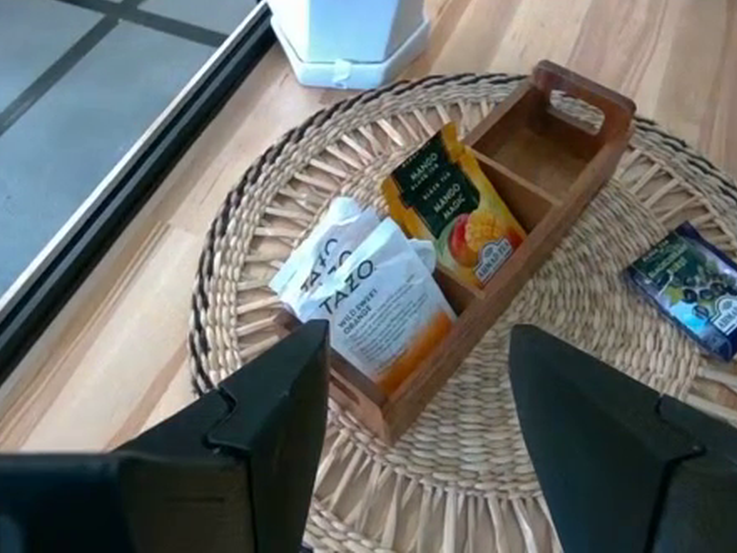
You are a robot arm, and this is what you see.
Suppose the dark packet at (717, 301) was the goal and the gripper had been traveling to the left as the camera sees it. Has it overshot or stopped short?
overshot
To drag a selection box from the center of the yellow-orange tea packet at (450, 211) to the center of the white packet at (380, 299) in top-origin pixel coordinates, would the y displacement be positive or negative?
positive
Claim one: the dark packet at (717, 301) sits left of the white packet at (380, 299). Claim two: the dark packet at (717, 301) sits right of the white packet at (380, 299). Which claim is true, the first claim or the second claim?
the second claim
